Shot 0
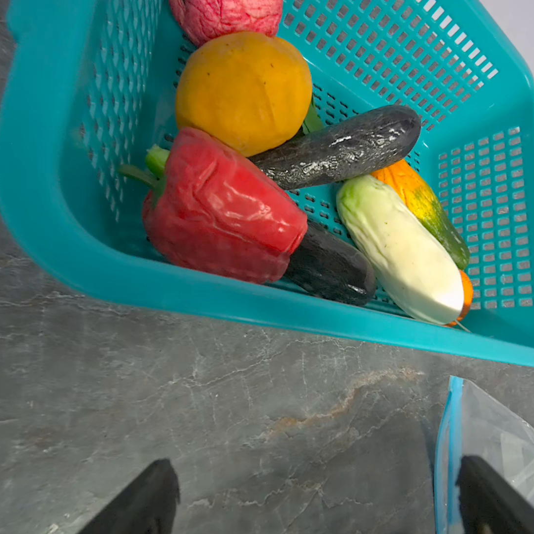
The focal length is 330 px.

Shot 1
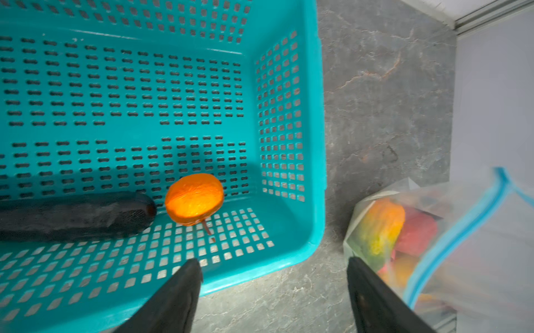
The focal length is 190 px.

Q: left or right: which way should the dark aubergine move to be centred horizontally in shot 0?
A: left
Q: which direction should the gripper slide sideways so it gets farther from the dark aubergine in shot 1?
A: right
